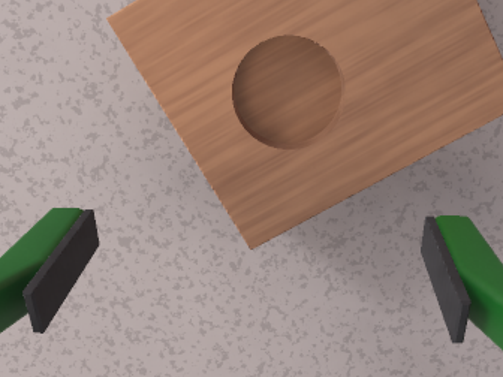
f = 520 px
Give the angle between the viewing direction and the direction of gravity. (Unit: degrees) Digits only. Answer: 17
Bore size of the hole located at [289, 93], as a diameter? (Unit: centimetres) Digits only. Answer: 3.2
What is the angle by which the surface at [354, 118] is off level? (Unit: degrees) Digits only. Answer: 0
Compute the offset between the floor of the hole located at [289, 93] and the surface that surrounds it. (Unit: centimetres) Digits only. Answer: 0.9
